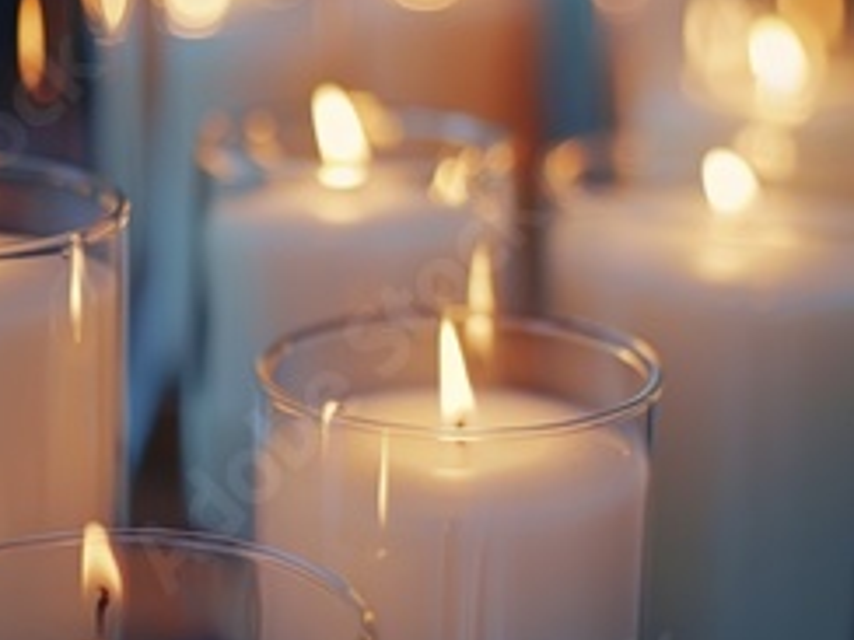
Can you tell how far the point at (x=603, y=243) is from the camera? I need it in inches. Roughly is fine. Spell it out.

thirty-three inches

Quick one: depth of the lit candle at pixel (x=323, y=264)? I need it in inches. Roughly is fine. Spell it out.

thirty-four inches

Range to the point at (x=334, y=365)? I need it in inches. Roughly is fine. Spell it out.

thirty-one inches

The point at (x=603, y=243) is how far from the point at (x=232, y=264)? I need it in inches. Roughly is fine. Spell it out.

three inches

What's the distance from my viewpoint to the point at (x=232, y=264)? I need it in inches. Roughly is fine. Spell it out.

thirty-four inches

